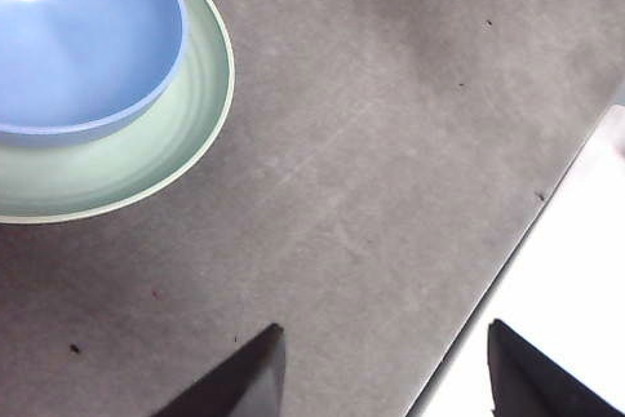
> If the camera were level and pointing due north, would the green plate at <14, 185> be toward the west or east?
west
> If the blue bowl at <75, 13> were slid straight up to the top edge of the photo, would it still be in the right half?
no
